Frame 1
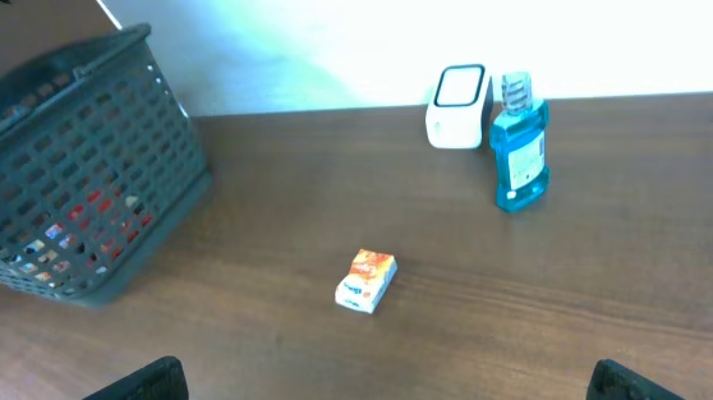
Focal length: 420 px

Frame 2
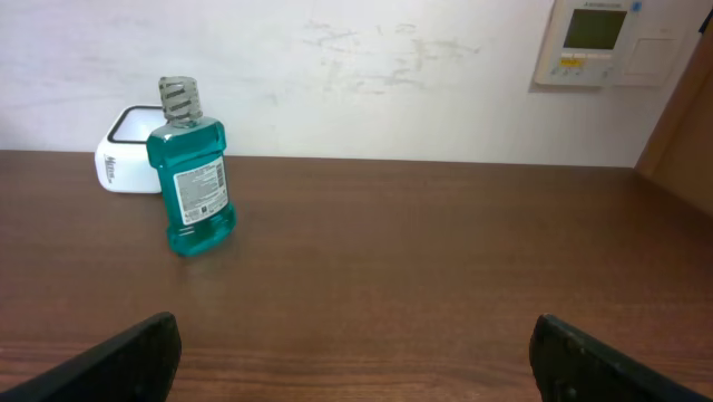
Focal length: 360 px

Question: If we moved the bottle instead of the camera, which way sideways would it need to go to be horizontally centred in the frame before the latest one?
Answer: Left

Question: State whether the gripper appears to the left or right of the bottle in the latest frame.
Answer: Right

